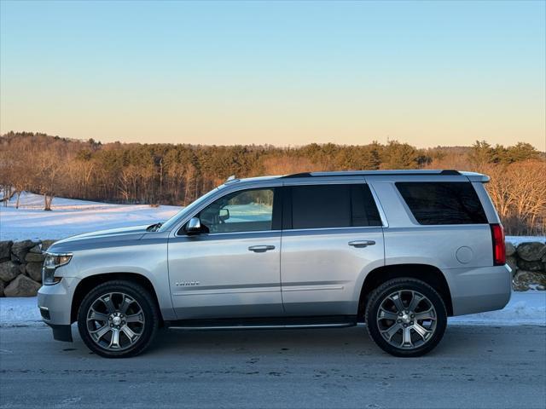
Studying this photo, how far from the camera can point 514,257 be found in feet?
32.2

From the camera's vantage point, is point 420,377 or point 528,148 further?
point 528,148

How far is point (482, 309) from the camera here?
6000 millimetres

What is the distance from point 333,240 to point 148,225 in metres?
2.43

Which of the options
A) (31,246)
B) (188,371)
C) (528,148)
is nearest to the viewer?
(188,371)

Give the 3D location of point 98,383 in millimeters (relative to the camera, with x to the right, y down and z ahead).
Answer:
(-1633, 1673, 5242)

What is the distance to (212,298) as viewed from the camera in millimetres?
5863

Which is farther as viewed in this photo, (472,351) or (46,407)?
(472,351)

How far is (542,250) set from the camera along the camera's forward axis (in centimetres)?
970

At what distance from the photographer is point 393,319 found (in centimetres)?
593

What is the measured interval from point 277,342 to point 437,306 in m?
1.93

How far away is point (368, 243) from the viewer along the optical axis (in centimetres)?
588

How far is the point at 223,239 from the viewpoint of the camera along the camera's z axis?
5.89 meters

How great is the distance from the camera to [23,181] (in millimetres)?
77500

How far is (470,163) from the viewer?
6981cm

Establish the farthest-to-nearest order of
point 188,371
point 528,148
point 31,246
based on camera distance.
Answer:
point 528,148 → point 31,246 → point 188,371

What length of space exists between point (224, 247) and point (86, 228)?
3630cm

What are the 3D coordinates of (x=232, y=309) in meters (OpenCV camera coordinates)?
(-0.43, 1.11, 5.88)

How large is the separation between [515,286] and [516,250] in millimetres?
650

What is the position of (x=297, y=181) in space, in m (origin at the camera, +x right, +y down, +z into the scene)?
(0.27, -0.26, 6.14)

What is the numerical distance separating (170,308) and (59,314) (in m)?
1.17

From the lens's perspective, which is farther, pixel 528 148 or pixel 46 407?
pixel 528 148

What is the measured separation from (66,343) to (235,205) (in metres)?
2.70
